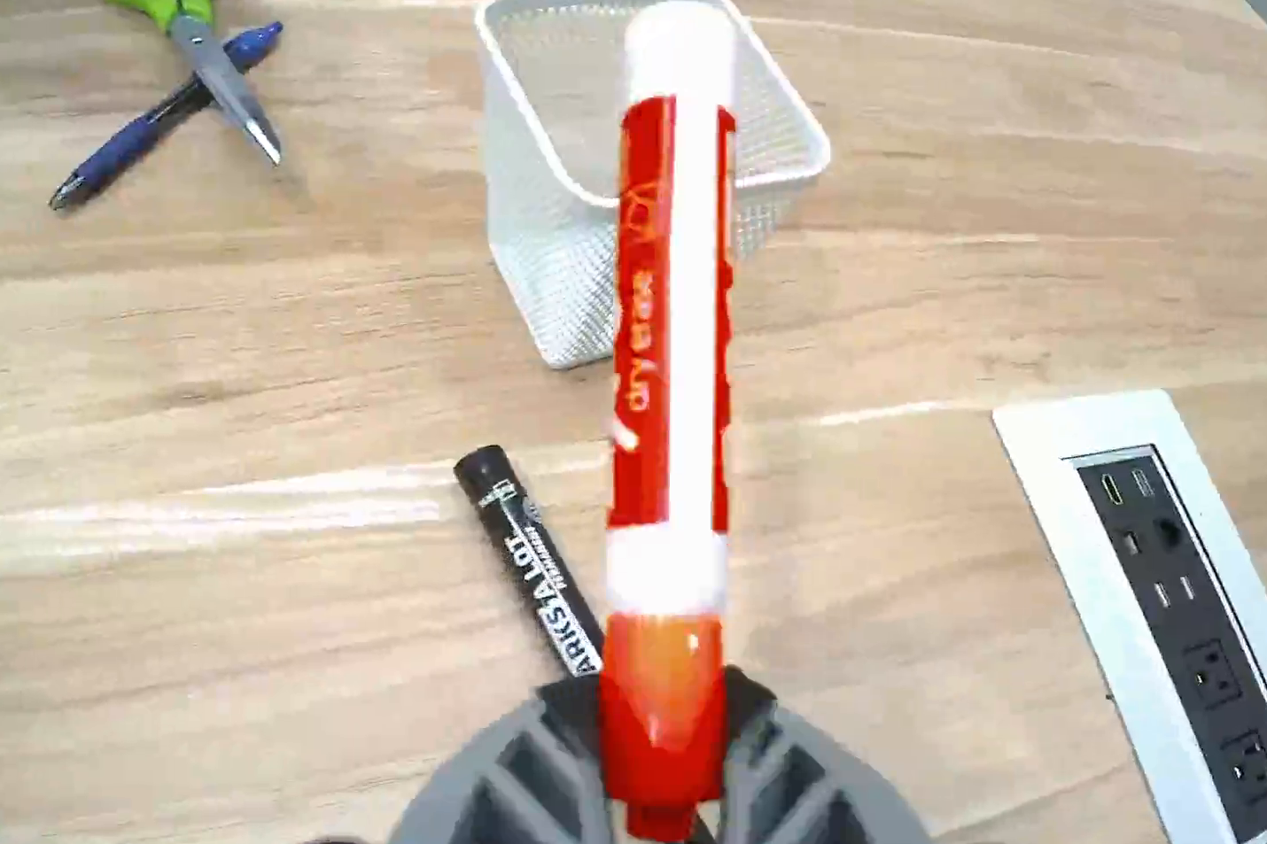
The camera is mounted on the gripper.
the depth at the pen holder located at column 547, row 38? ~0.289m
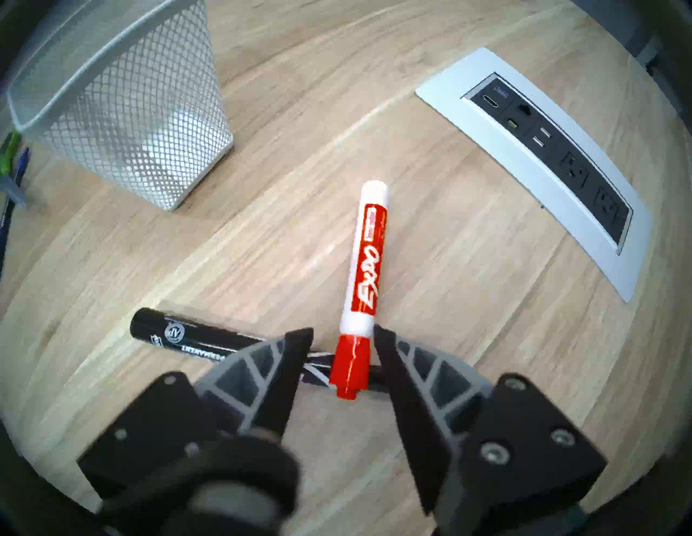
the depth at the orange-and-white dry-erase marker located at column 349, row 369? ~0.116m
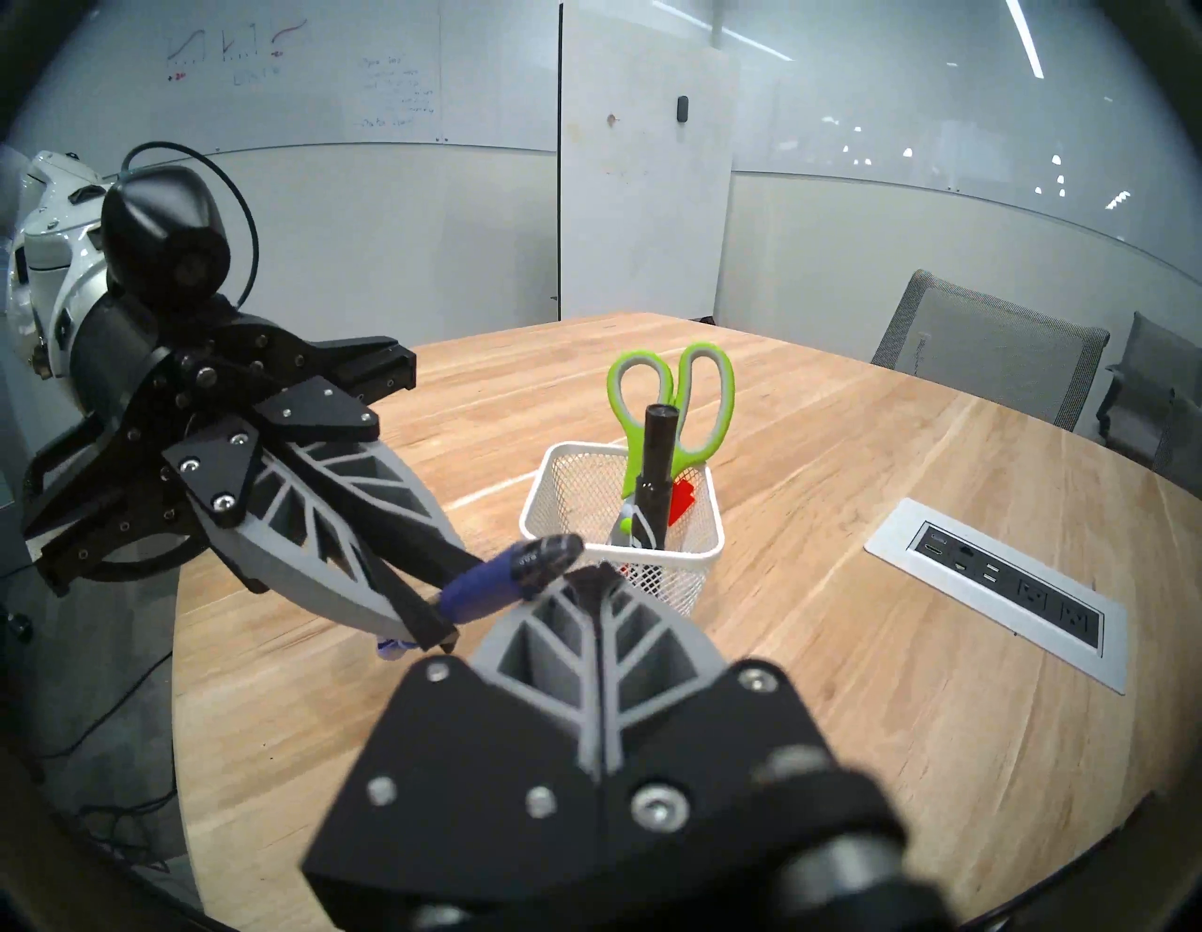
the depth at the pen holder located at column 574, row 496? ~0.291m
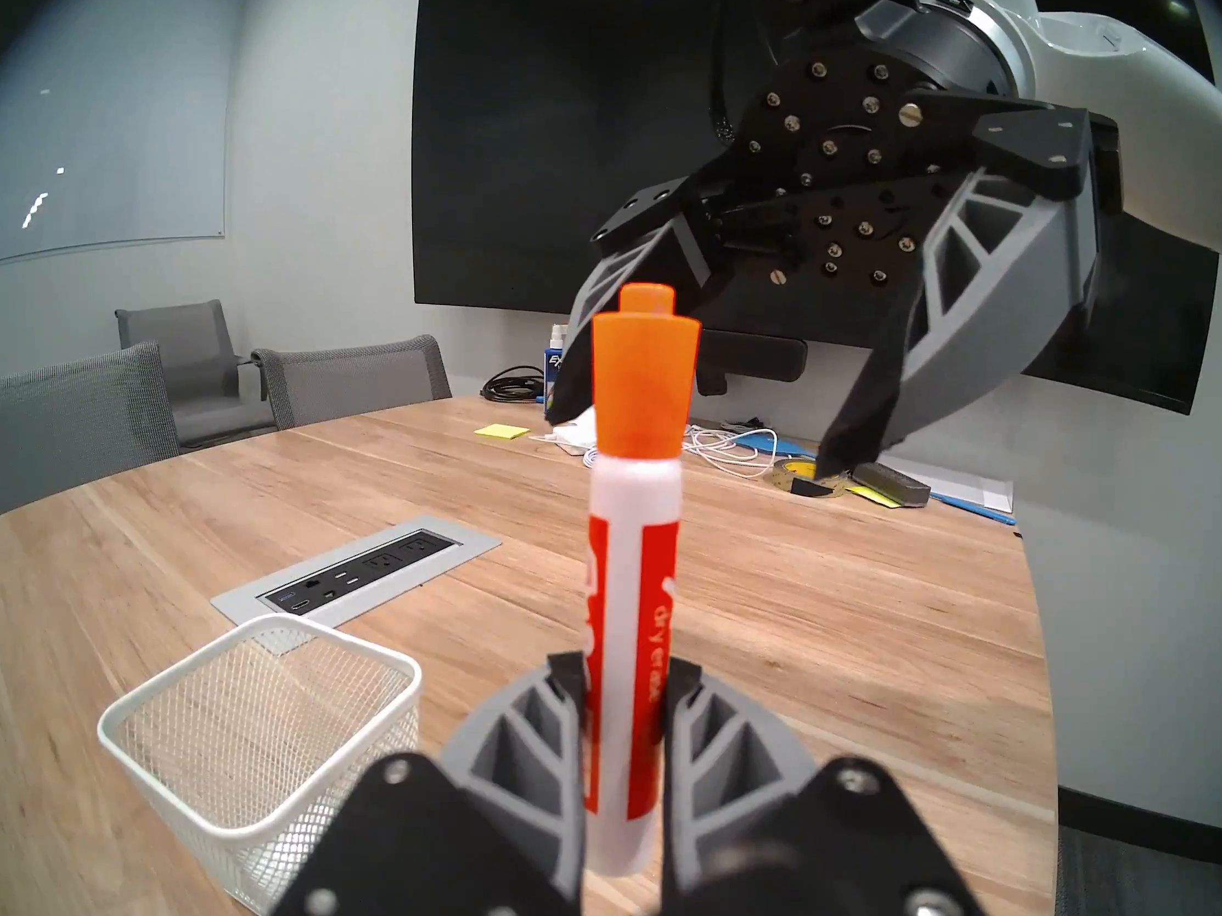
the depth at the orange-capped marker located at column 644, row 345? ~0.083m
